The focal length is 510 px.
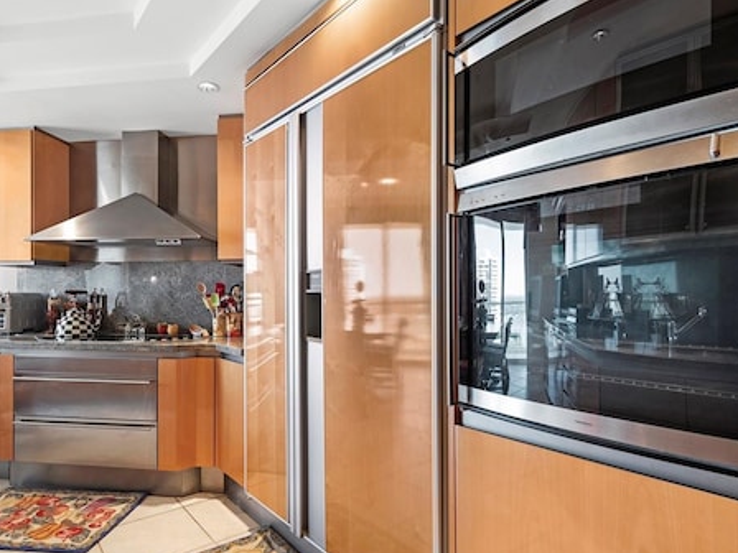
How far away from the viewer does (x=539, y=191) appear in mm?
1217

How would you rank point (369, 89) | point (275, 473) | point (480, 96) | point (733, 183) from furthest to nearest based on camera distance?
point (275, 473), point (369, 89), point (480, 96), point (733, 183)

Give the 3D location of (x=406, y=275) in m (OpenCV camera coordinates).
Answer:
(0.10, 0.00, 1.51)

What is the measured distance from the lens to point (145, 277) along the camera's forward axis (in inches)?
138

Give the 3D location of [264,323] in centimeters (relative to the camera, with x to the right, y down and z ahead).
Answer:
(-48, 22, 225)

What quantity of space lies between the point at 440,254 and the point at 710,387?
684 millimetres

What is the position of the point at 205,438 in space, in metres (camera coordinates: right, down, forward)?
(-0.92, 0.91, 2.73)

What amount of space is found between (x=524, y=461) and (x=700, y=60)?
0.89 m

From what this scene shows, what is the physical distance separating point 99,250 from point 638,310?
348 cm

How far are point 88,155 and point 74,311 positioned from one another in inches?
45.4

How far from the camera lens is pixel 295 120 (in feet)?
6.67

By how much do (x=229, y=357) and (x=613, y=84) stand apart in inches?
83.7

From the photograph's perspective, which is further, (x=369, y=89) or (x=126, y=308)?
(x=126, y=308)

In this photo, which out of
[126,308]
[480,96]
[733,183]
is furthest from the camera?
[126,308]

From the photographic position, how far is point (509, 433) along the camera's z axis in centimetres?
127

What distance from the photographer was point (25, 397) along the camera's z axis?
109 inches

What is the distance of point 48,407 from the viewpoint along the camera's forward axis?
2749 millimetres

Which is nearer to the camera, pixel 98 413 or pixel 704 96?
pixel 704 96

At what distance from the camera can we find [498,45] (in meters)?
1.31

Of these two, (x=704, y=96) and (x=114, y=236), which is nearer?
(x=704, y=96)

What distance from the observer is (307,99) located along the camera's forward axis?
197 cm

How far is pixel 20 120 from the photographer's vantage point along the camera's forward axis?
3087 mm

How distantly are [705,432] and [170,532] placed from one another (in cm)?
227
